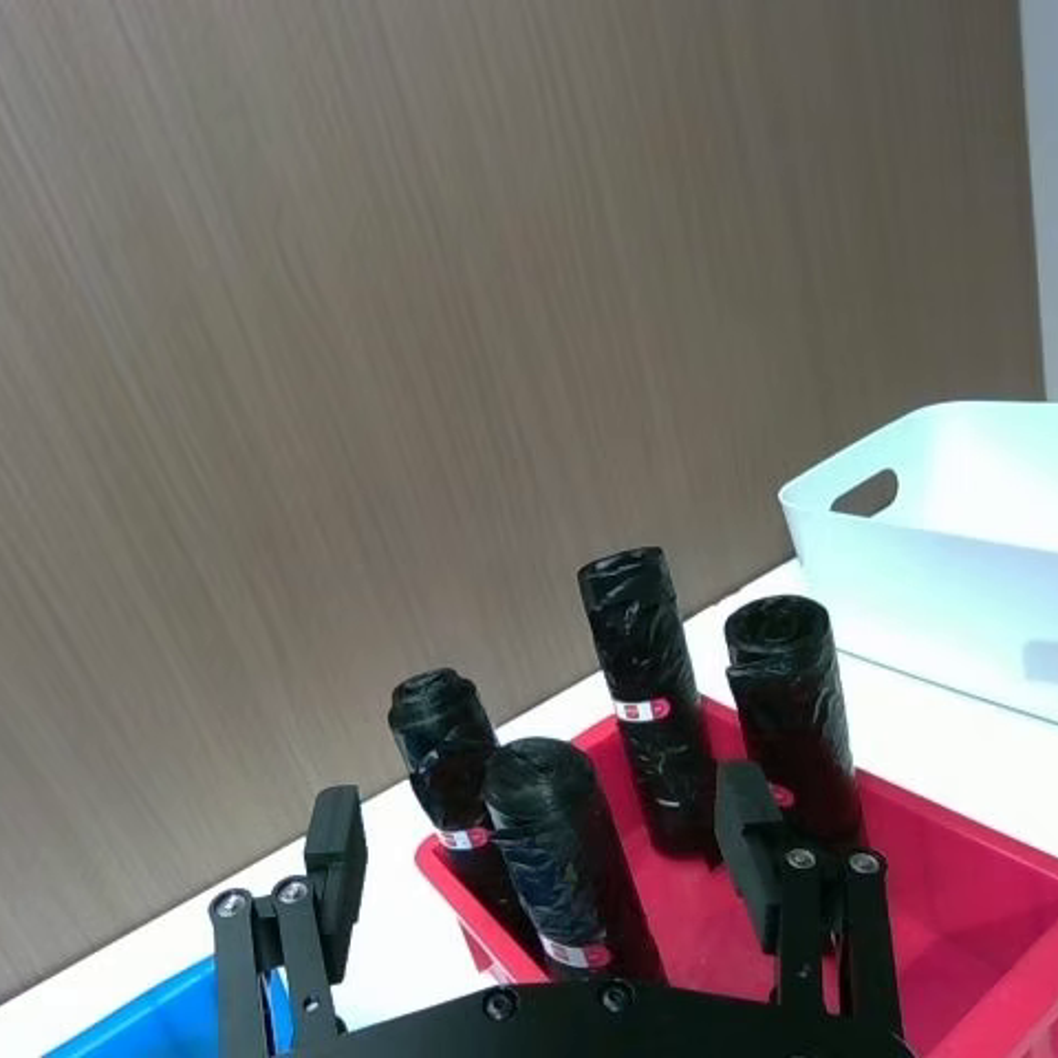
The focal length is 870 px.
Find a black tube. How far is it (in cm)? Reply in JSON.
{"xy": [556, 836], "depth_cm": 29.0}
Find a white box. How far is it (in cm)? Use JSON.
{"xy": [1026, 578], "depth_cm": 43.8}
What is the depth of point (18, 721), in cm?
49.2
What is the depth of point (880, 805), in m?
0.38
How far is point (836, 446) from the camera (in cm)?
74.4
